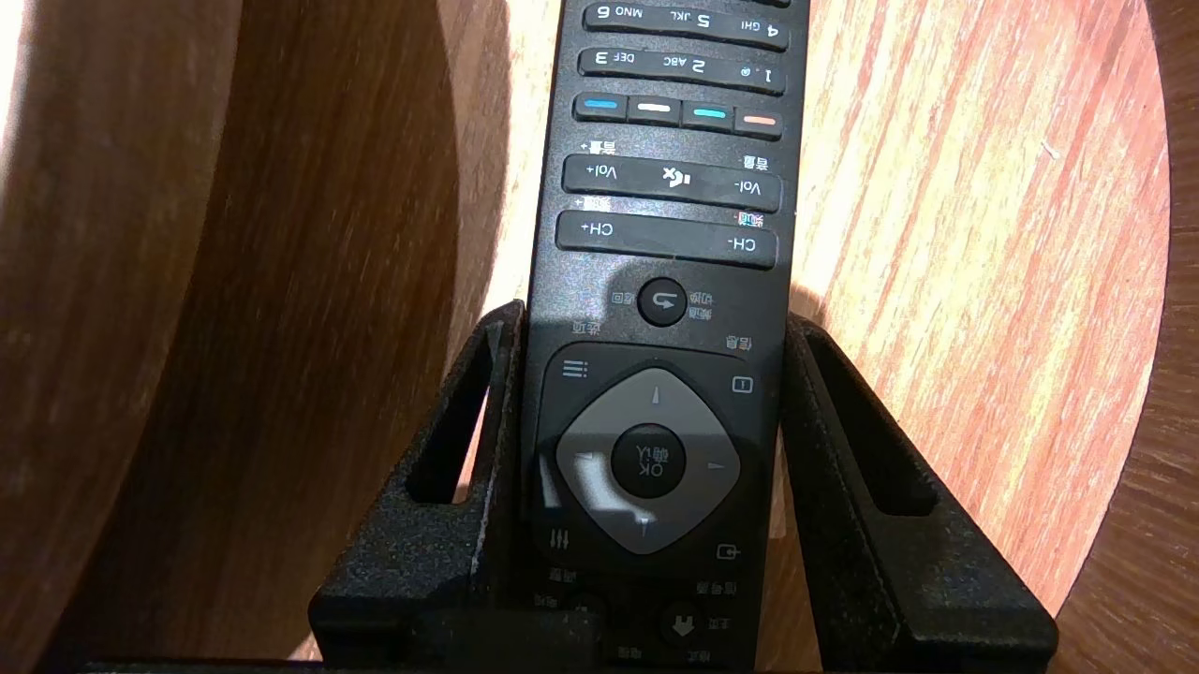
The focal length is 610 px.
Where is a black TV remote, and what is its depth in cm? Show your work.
Position in the image: (659, 286)
Endpoints: (529, 317), (782, 337)
Span in the image = √((782 − 529)² + (337 − 317)²) = 254 px
Physical span ≈ 3.8 cm
Distance from the camera = focal length × physical span ÷ span in the image = 610 × 3.8 ÷ 254 = 9.1 cm
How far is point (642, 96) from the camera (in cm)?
9.3
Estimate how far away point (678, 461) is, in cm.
8.6
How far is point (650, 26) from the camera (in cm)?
9.5
